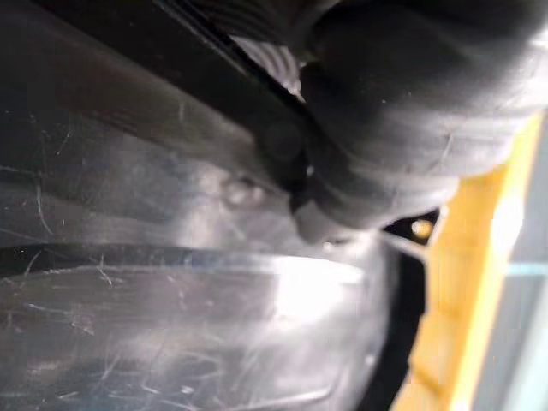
Q1. How far away from the viewer does point <317, 54> sit (inches)? Format: JSON
A1. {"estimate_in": 2.4}

Q2. Is the distance from the camera to point <25, 173> greater than the distance to point <163, 320>? Format: JSON
A2. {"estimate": false}

Q3. From this vantage point, how far off is point <227, 233> (inches)? Format: JSON
A3. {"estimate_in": 3.9}

